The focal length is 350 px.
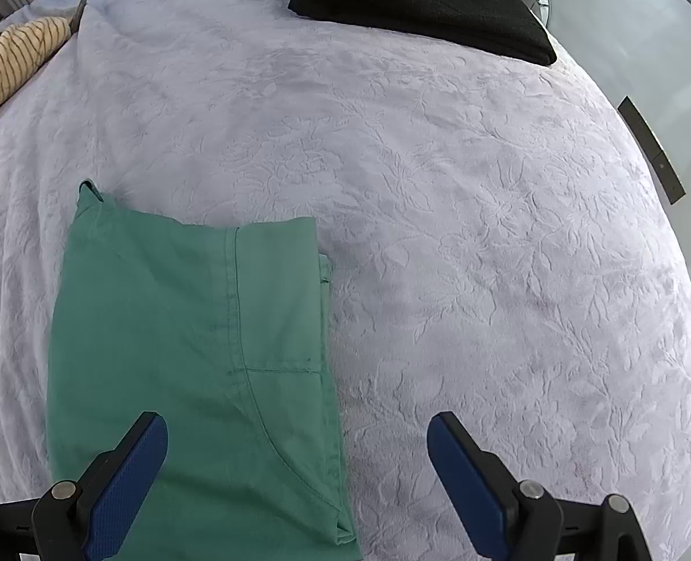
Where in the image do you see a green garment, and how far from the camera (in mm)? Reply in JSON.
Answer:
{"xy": [196, 378], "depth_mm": 226}

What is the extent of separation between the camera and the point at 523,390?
0.757ft

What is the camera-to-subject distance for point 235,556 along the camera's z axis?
0.17m

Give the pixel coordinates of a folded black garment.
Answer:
(420, 6)

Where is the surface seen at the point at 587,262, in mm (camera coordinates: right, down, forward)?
(220, -23, 264)

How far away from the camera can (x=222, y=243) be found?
26.2 cm

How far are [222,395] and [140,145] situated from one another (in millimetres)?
268

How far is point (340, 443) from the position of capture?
213 mm

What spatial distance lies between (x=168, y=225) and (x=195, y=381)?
130mm

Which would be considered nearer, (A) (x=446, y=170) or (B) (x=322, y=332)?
(B) (x=322, y=332)

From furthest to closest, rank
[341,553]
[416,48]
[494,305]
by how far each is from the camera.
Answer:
[416,48]
[494,305]
[341,553]

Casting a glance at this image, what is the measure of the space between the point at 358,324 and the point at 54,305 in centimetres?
26.9

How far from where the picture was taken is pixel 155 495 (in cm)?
18.7

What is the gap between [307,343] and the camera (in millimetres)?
240

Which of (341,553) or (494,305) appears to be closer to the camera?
(341,553)

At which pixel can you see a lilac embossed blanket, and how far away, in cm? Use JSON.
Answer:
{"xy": [506, 252], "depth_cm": 27.0}

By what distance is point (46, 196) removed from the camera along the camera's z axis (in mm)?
283

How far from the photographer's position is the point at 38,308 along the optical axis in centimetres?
23.7

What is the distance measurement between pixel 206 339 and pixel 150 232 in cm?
10.7

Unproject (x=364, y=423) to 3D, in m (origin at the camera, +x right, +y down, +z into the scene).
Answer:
(0.014, 0.094, 0.220)
